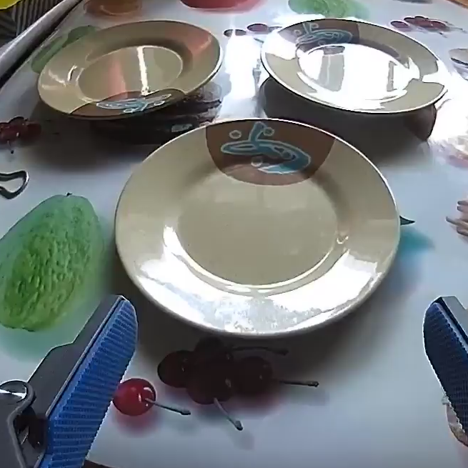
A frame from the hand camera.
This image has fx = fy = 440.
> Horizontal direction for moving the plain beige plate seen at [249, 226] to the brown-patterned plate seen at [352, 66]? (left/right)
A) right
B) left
A
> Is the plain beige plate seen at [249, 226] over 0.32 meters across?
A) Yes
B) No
B
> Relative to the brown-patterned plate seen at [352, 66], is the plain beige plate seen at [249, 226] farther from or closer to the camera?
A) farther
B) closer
B
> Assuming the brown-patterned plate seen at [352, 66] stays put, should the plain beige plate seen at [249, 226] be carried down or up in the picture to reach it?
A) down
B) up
B
